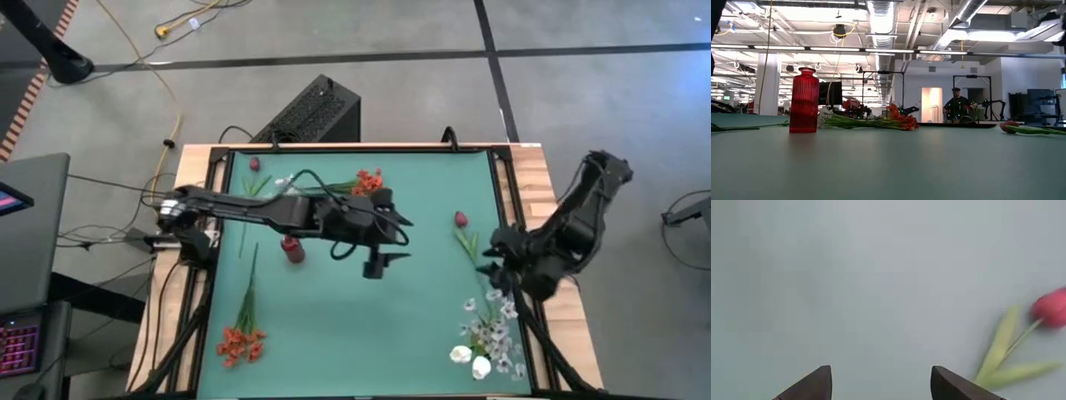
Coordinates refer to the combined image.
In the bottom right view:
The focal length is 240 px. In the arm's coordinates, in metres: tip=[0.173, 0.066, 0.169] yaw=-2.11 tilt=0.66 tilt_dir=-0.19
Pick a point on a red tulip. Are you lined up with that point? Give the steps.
Red tulip: pixel (1055, 306)
Where the gripper would land if lowered straight down: (910, 390)
Gap right in the image ≈ 0.148 m
Gap up in the image ≈ 0.080 m
Image right, in the arm's axes = (cos(yaw), sin(yaw)) = (cos(-2.11), sin(-2.11)) = (-0.513, -0.858)
Image up, in the arm's axes = (-sin(yaw), cos(yaw)) = (0.858, -0.513)
Move = gap right × image right + gap up × image up = 0.148 × (-0.513, -0.858) + 0.080 × (0.858, -0.513) = (-0.007, -0.168) m
New position = tip + move = (0.173, 0.066) + (-0.007, -0.168) = (0.166, -0.102) m
Distance to move = √((-0.007)² + (-0.168)²) = 0.168 m
Lined up (within 0.02 m)? 0.168 ≥ 0.02, so no
